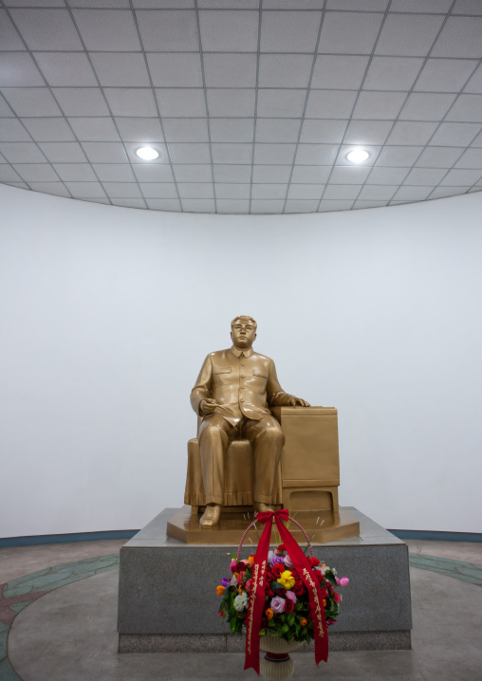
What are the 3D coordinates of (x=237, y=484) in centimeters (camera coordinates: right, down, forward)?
(-2, 102, 351)

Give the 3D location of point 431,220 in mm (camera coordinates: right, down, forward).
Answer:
(2545, -1606, 6586)

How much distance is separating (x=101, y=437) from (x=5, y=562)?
1707 mm

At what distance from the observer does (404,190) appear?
6.43m

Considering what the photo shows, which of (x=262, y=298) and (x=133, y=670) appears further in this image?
(x=262, y=298)

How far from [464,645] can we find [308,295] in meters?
4.51

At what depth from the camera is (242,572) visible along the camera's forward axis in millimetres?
2061

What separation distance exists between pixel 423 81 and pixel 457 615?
4.46m

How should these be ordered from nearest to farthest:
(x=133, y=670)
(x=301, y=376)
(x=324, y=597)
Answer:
(x=324, y=597)
(x=133, y=670)
(x=301, y=376)

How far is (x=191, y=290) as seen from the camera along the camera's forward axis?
666cm

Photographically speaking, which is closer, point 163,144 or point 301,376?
point 163,144

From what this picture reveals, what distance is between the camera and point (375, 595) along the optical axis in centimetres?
286

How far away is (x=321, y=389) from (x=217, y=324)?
1612 mm

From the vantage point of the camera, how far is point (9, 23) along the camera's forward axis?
3930mm

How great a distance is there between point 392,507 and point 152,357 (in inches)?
140

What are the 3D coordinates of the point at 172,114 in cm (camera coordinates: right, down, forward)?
(-70, -230, 500)

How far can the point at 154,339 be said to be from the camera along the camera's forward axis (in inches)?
255

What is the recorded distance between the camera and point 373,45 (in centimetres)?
418

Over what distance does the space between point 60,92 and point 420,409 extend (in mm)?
5359

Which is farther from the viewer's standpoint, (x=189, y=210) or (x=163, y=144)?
(x=189, y=210)

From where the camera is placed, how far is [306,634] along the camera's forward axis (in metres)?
1.90

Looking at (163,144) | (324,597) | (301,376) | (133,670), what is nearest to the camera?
(324,597)

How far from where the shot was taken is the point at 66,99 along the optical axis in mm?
4805
